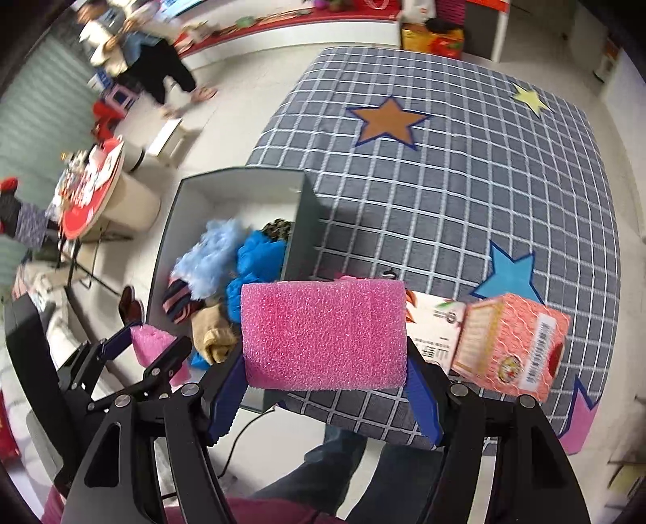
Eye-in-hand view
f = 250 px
Taking the blue star located at (510, 275) as reference, does the fluffy blue cloth located at (207, 266) lie to the right or left of it in the picture?
Left

Answer farther or closer: relative to the camera, which way must the pink sponge located at (308, 335) move to reach the fluffy blue cloth located at (207, 266)?
Farther

Horizontally in the image, is the pink sponge located at (308, 335) on the left or the right of the fluffy blue cloth located at (207, 266)?
Right

